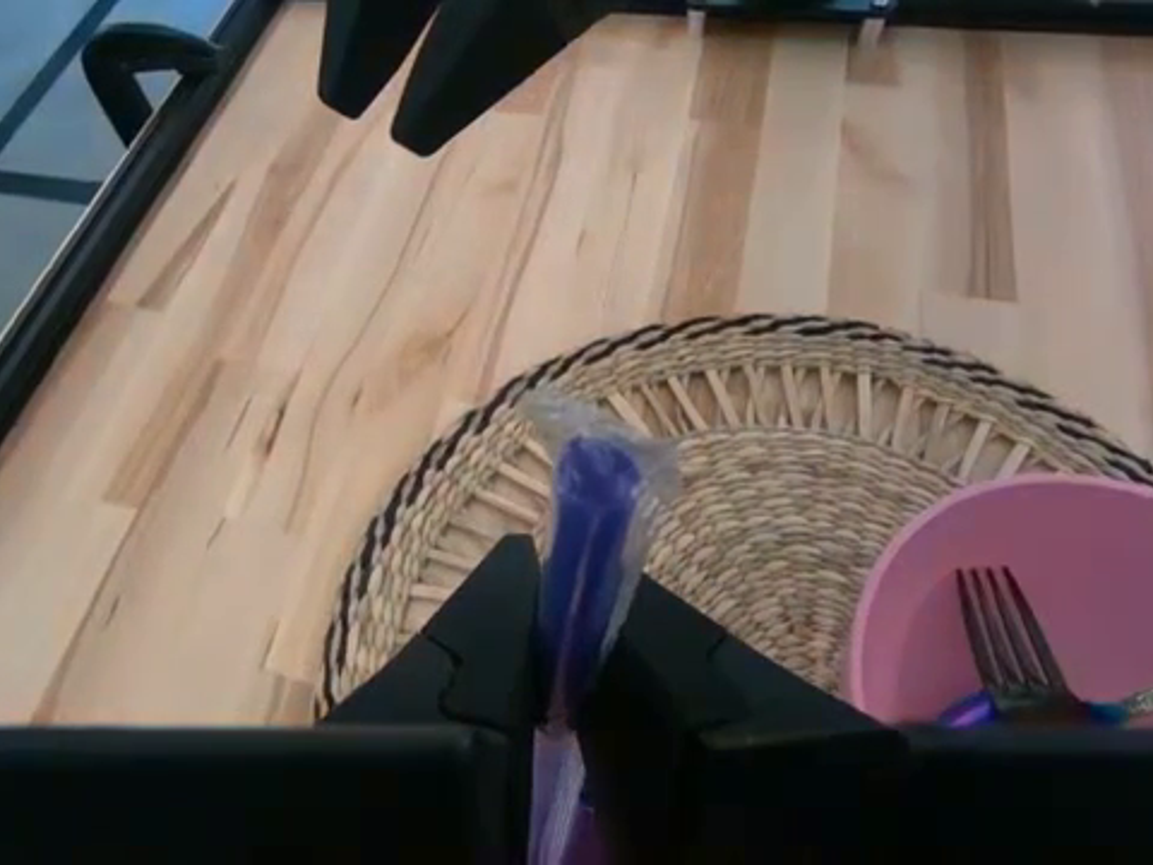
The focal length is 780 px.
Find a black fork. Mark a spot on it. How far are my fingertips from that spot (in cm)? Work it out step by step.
Where the fingertips would meet: at (552, 576), depth ≈ 11.0 cm
Black fork: at (1017, 671), depth ≈ 26.9 cm
Ahead = object depth - fingertip depth = 26.9 - 11.0 = 15.9 cm
Right of the fingertips ≈ 17.8 cm
Down from the fingertips ≈ 6.2 cm
Total distance = √(ahead² + right² + down²) = √(15.9² + 17.8² + 6.2²) = 24.7 cm
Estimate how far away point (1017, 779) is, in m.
0.035
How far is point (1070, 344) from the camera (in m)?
0.368
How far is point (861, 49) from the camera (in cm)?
49.1
